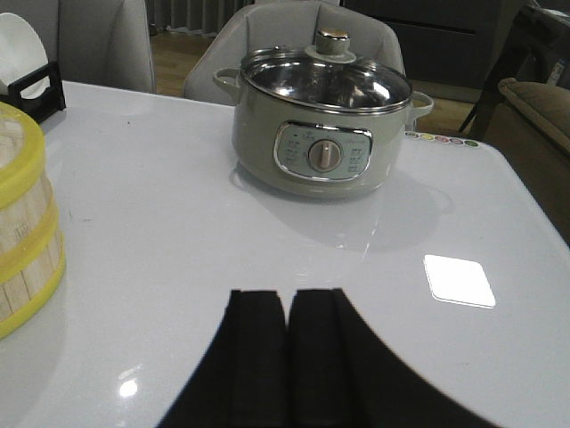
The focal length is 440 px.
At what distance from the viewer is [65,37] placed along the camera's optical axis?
0.941m

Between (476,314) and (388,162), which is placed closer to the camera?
(476,314)

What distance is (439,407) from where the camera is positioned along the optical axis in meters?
0.070

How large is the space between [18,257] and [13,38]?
0.451 meters

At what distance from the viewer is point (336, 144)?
1.721 ft

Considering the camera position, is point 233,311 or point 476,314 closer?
point 233,311

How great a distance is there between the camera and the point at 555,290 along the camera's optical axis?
516 mm

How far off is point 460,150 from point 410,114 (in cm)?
26.1

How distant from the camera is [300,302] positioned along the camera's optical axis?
10.7cm

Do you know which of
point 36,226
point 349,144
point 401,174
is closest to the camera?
point 36,226

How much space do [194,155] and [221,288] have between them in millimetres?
283

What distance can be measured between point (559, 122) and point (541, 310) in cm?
100.0

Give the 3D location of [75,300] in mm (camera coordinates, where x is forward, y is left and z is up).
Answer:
(416, 195, -91)

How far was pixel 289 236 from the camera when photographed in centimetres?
53.2

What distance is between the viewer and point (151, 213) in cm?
53.9

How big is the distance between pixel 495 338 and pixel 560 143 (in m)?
1.013

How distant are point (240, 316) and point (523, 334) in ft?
1.464

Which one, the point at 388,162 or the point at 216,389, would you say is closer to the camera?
the point at 216,389

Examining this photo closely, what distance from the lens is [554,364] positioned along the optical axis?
425mm

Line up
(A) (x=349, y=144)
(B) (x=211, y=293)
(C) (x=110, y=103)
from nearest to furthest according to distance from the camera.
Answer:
(B) (x=211, y=293) → (A) (x=349, y=144) → (C) (x=110, y=103)

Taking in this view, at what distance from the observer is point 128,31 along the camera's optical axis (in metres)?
0.878

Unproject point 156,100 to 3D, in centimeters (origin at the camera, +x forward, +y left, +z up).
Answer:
(81.6, 23.3, 19.1)

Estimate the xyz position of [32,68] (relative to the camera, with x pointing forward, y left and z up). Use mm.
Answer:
(683, 385, 209)
